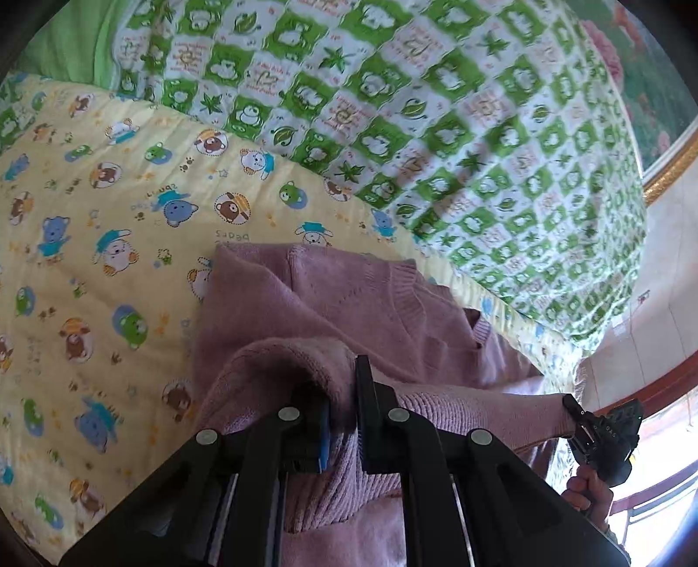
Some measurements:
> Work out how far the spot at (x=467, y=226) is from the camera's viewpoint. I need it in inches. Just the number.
12.1
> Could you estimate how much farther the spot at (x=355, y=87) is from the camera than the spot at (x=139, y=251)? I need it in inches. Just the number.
1.4
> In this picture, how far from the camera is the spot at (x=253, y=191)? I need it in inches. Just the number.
8.5
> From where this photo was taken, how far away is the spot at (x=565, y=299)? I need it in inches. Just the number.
16.2
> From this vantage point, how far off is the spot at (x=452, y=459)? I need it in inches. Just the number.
2.5
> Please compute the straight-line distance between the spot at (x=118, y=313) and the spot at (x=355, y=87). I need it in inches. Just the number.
10.2
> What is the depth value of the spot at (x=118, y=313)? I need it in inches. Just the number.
5.3
